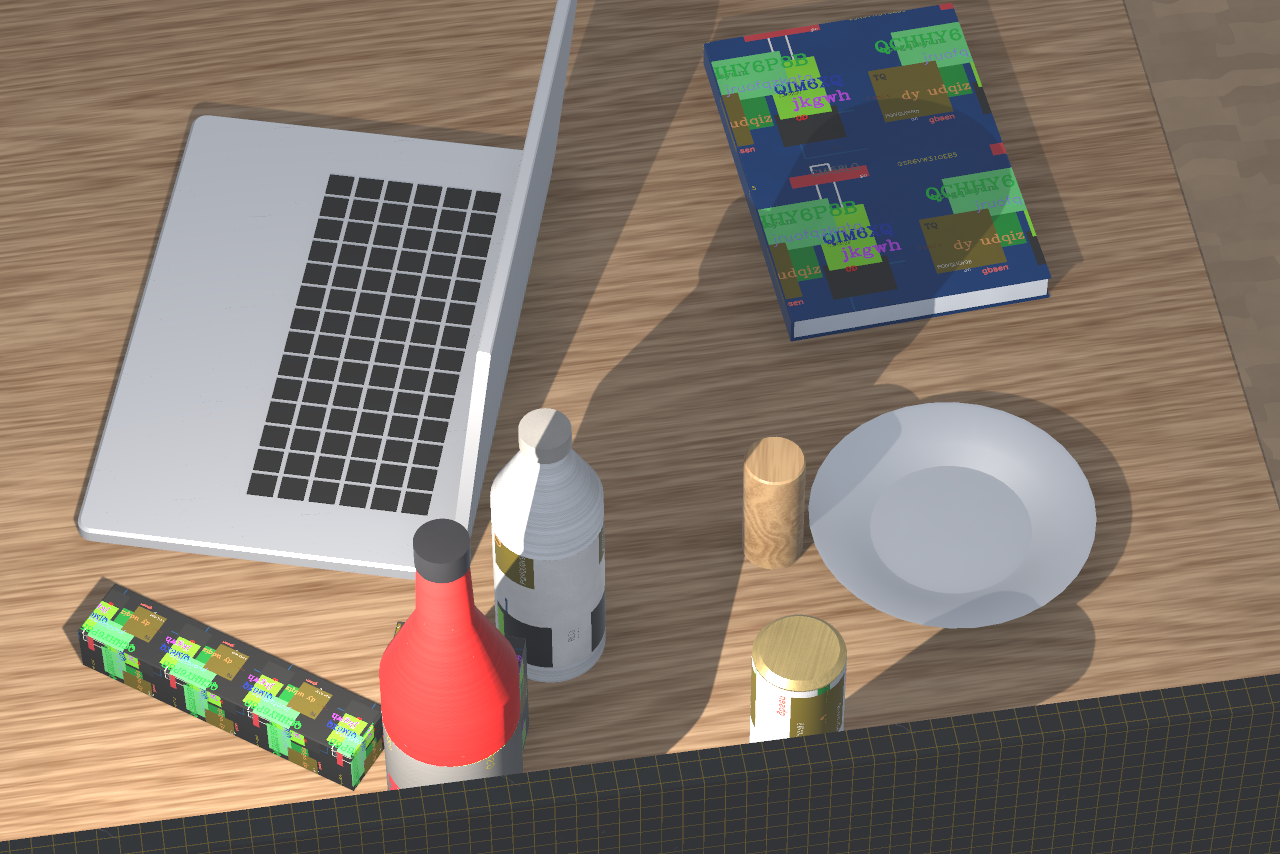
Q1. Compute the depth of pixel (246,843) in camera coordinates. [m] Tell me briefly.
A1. I'd estimate 2.28 metres.

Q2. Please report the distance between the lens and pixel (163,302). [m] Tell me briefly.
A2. Depth: 2.99 metres.

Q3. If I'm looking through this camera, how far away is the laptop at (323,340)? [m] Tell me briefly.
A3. Somewhere near 2.96 metres.

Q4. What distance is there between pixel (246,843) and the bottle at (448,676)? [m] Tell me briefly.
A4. That's roughly 0.29 metres.

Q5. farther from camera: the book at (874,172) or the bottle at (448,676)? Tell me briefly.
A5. The farther one is the book.

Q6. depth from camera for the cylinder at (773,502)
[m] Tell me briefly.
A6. Somewhere near 2.81 metres.

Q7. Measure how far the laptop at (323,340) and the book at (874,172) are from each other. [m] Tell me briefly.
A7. Somewhere around 0.37 metres.

